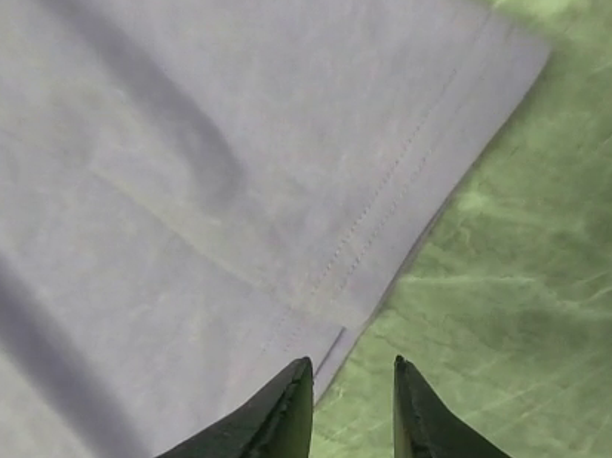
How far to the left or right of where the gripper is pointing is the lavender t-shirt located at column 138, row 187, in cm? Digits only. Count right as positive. -6.9
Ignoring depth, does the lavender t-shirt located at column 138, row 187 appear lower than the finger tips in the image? no
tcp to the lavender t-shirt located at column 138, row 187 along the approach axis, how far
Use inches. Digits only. 2.5
